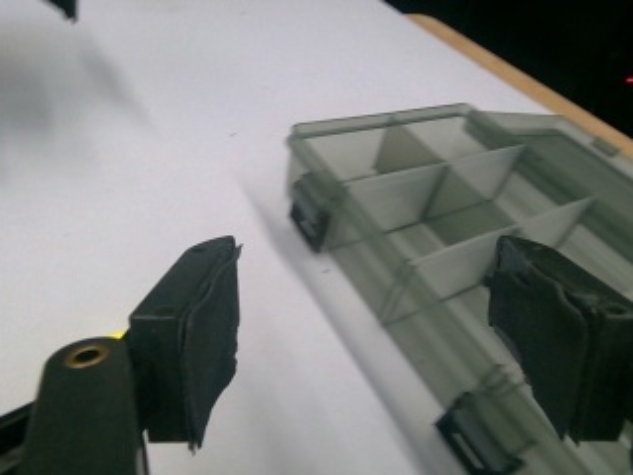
Which is further off, the surface at x=305, y=297 or the surface at x=177, y=198? -> In terms of distance to the camera, between the surface at x=305, y=297 and the surface at x=177, y=198 the larger belongs to the surface at x=177, y=198.
How far away from the viewer does the box located at x=461, y=198 sit, in centimetres? -> The z-distance from the camera to the box located at x=461, y=198 is 21.1 cm.
Is the surface at x=450, y=432 more distant from the camera than 12 cm? -> Yep
Guess how far the surface at x=558, y=228 is from the lens. I need it in centimetres. -> In camera coordinates, the surface at x=558, y=228 has a depth of 21.9 cm.
what is distance of the surface at x=438, y=424 to the camera
I need it in centimetres. -> The distance from the camera to the surface at x=438, y=424 is 15.2 cm.
what is the distance from camera to the surface at x=179, y=220 minus the distance to the surface at x=353, y=355
I need it in centimetres. -> From the camera, the surface at x=179, y=220 is more distant than the surface at x=353, y=355 by 3.9 cm.
